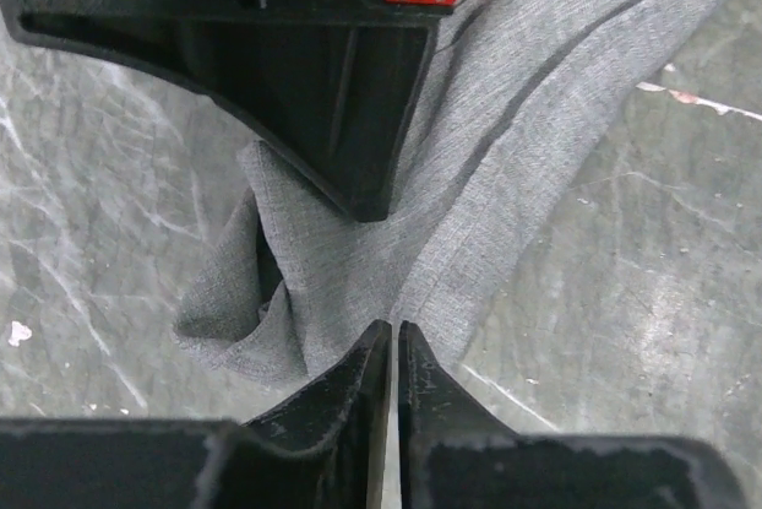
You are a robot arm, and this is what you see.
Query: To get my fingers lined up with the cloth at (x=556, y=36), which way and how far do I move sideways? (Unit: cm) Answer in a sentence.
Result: I need to move sideways to line up with the cloth at (x=556, y=36), and the move is 6 centimeters right.
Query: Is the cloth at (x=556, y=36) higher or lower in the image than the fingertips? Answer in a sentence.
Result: In the image, the cloth at (x=556, y=36) appears higher than the fingertips.
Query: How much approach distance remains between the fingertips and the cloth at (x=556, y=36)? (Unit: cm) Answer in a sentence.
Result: Depth-wise, along the approach, the cloth at (x=556, y=36) lies in front of the fingers by 11 centimeters.
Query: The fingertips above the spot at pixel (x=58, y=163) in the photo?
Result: No.
